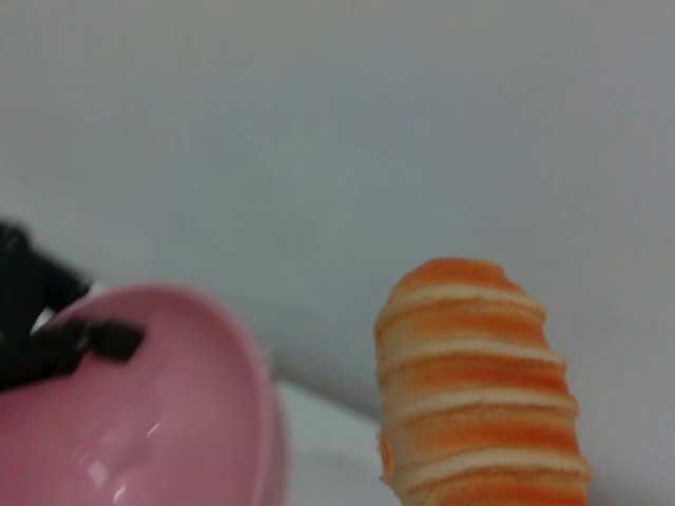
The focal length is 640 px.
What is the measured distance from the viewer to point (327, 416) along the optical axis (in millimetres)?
440

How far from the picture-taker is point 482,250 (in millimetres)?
351

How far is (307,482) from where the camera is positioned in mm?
402

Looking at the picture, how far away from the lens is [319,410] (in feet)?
1.458

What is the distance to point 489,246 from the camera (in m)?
0.348

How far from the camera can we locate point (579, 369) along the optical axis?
357 mm

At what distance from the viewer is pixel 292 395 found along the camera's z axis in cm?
45.8
